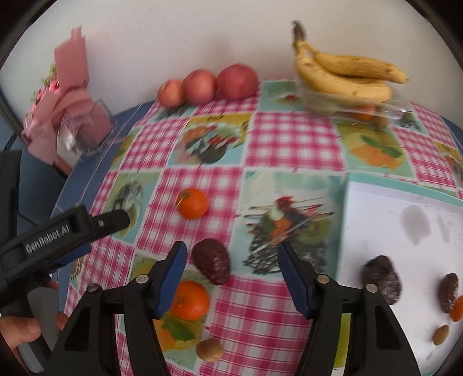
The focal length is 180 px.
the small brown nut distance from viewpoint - 111 mm
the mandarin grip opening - 34 mm
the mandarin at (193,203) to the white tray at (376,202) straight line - 195 mm
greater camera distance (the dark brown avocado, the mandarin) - the mandarin
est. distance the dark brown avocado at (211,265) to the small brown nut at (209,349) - 80 mm
